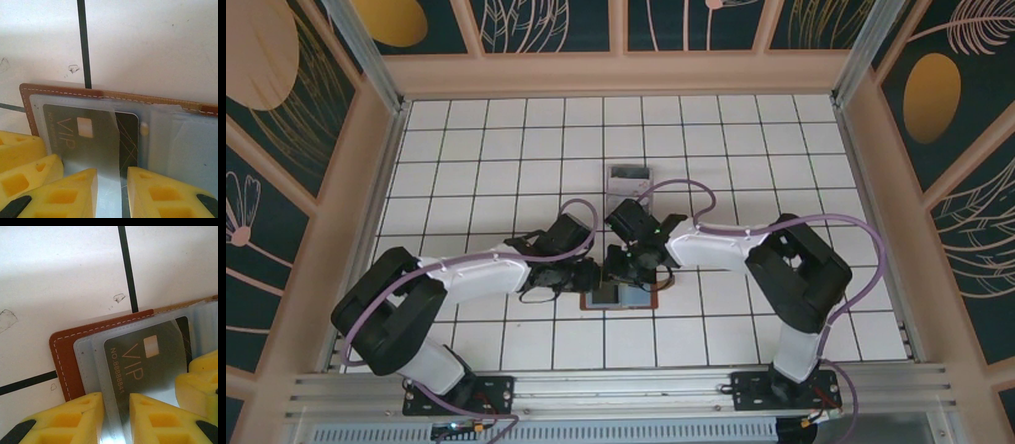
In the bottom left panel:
**does the tool need to go right to center on the card holder at x=64, y=362
Answer in JSON.**
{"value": false}

**How far vertically does the card holder at x=64, y=362 sit from the gripper's forward line, in the gripper's own frame, in inches? Answer in JSON. Use signs: + is up.**
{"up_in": 0.9}

